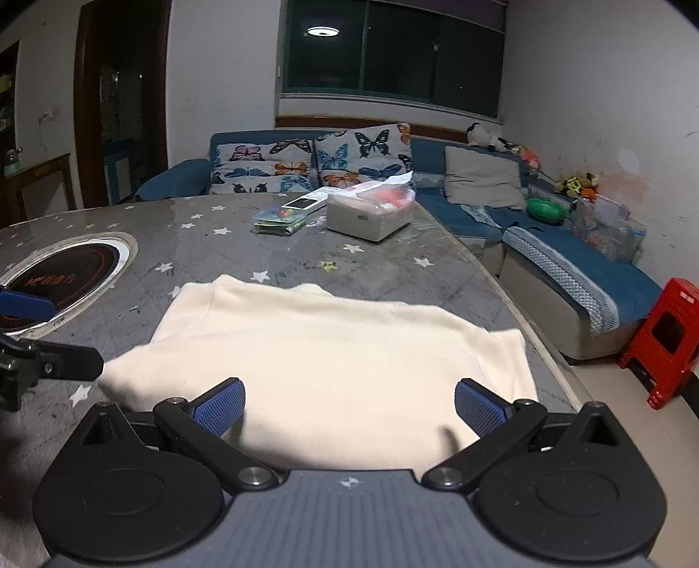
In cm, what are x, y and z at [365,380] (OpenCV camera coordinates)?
(0.9, 4.8, 19.4)

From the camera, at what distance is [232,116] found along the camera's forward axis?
5.999 ft

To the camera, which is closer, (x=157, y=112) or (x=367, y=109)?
(x=157, y=112)

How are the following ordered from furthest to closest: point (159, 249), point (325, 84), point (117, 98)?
point (117, 98)
point (325, 84)
point (159, 249)

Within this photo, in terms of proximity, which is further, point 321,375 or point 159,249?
point 159,249

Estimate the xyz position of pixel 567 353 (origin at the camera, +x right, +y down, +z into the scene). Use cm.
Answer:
(96.3, 22.5, 119.2)

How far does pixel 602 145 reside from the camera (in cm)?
145.2

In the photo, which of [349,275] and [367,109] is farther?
[367,109]

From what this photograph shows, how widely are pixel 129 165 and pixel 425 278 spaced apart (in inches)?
150.43

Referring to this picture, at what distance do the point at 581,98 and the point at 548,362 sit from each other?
8.023 feet

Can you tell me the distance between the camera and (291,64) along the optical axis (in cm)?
219.6

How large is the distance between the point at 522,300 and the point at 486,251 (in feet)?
1.09

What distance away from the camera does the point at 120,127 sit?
111.65 inches

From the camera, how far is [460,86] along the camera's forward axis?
2442 mm

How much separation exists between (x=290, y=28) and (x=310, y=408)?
119.76 inches

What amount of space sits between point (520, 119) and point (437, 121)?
792 mm

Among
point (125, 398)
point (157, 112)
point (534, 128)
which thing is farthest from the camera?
point (534, 128)

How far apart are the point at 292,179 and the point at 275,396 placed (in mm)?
1773

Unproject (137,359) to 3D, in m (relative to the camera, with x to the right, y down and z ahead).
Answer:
(-0.131, 0.035, 0.168)

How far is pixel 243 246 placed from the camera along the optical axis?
15.77 inches

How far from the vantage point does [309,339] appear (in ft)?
0.74

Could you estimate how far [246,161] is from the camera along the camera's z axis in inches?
69.33

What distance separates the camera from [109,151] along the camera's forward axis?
7.571ft
